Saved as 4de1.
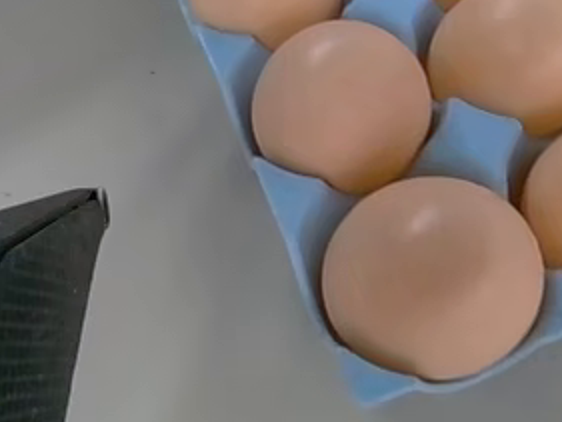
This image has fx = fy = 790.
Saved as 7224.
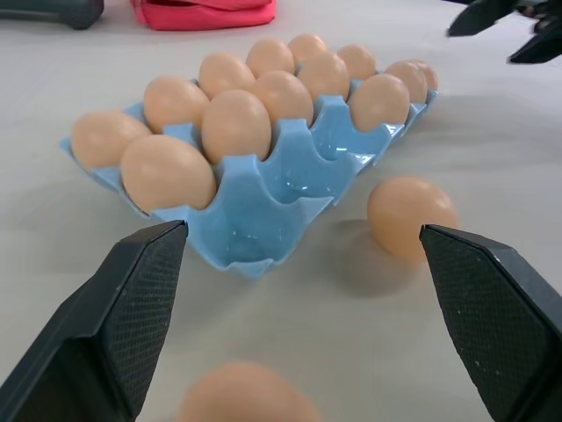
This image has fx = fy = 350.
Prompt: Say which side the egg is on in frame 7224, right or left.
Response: left

